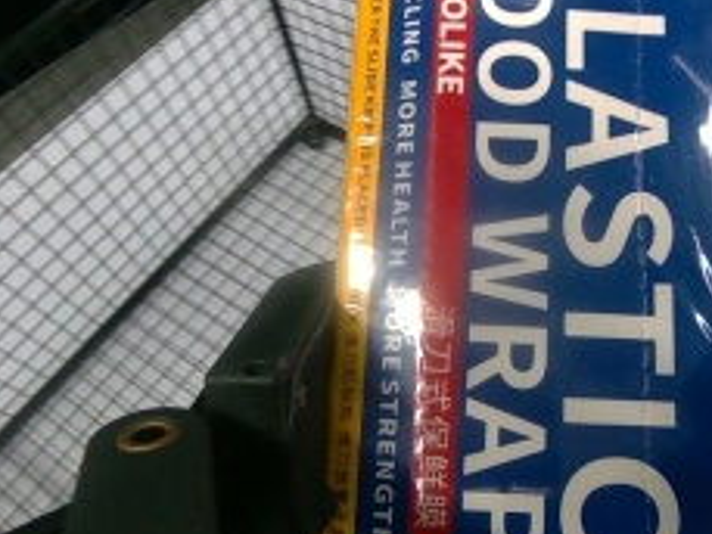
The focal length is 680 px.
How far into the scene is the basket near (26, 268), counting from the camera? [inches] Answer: 16.7 inches from the camera.
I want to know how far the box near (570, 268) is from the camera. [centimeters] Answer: Maybe 8.4 centimeters.
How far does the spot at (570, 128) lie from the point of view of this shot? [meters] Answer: Around 0.089 meters.
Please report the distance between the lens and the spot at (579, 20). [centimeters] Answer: The spot at (579, 20) sits about 9.3 centimeters away.
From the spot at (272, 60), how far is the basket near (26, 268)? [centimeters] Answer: 20.5 centimeters
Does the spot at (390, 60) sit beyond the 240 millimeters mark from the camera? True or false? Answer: false
